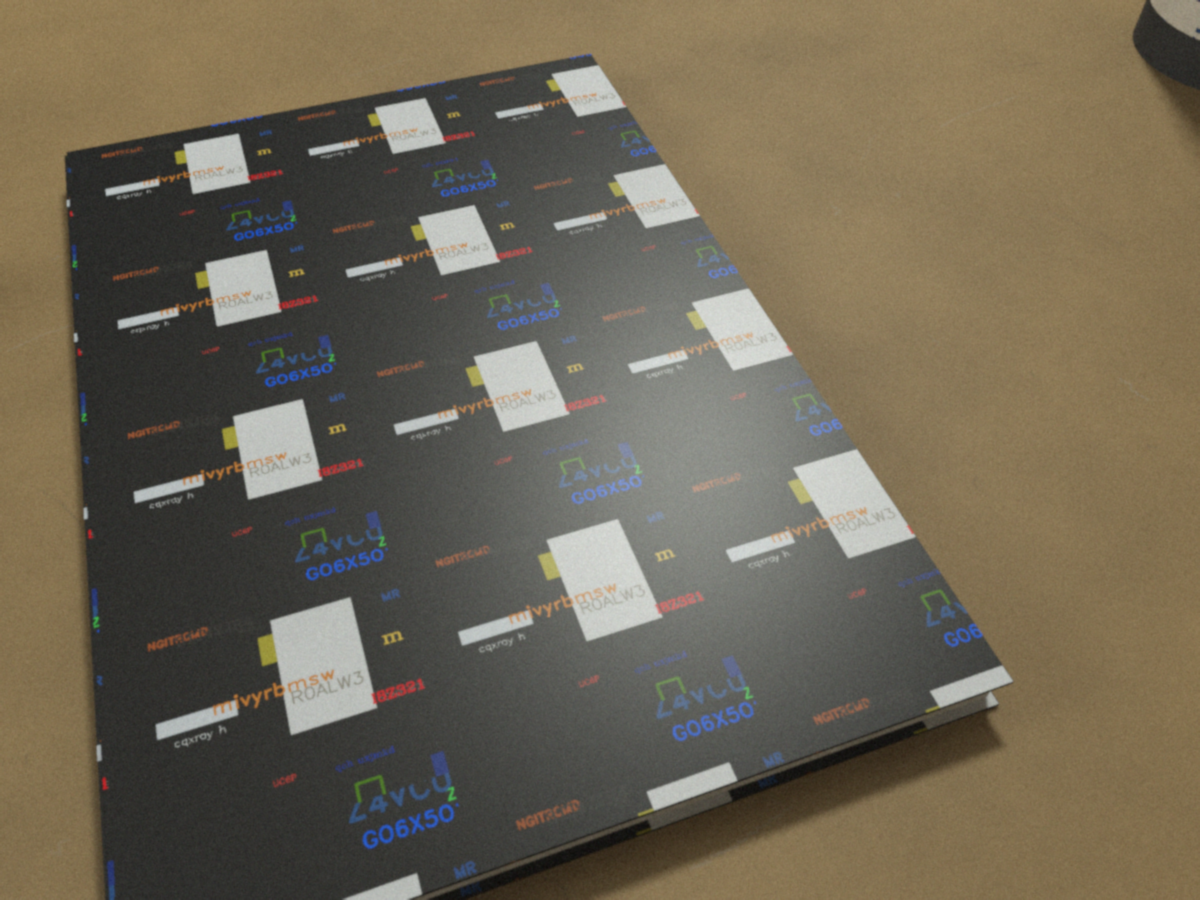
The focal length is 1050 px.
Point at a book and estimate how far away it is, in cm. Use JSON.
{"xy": [459, 505], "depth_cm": 22.2}
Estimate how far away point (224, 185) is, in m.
0.293
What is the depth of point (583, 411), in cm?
23.9
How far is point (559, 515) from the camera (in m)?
0.220
